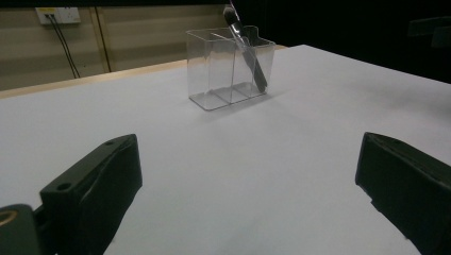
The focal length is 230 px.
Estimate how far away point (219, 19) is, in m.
1.76
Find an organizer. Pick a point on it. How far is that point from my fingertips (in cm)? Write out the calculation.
Where the fingertips would meet: pixel (245, 143), depth ≈ 11.4 cm
Organizer: pixel (229, 65), depth ≈ 31.7 cm
Ahead = object depth - fingertip depth = 31.7 - 11.4 = 20.3 cm
Right of the fingertips ≈ -0.5 cm
Down from the fingertips ≈ -9.3 cm
Distance = √(ahead² + right² + down²) = √(20.3² + (-0.5)² + (-9.3)²) = 22.3 cm
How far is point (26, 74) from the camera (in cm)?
117.0
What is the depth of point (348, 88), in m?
0.44
